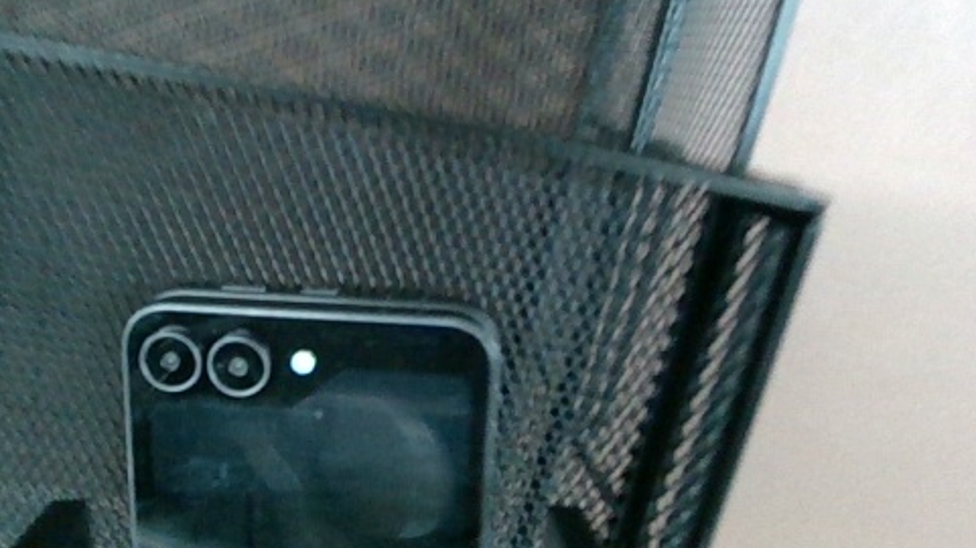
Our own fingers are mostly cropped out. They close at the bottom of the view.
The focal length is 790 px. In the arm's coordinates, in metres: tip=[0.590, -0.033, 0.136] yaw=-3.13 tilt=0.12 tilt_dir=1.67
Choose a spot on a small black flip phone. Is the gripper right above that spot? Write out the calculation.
Small black flip phone: pixel (311, 490)
Going straight down, the gripper lands at: (324, 526)
Gap right in the picture ≈ -0.002 m
Gap up in the picture ≈ 0.010 m
Picture right, in the arm's axes = (cos(yaw), sin(yaw)) = (cos(-3.13), sin(-3.13)) = (-1.000, -0.012)
Picture up, in the arm's axes = (-sin(yaw), cos(yaw)) = (0.012, -1.000)
Move = gap right × picture right + gap up × picture up = -0.002 × (-1.000, -0.012) + 0.010 × (0.012, -1.000) = (0.002, -0.010) m
New position = tip + move = (0.590, -0.033) + (0.002, -0.010) = (0.592, -0.043) m
Distance to move = √(0.002² + (-0.010)²) = 0.010 m
Lined up (within 0.02 m)? 0.010 < 0.02, so yes
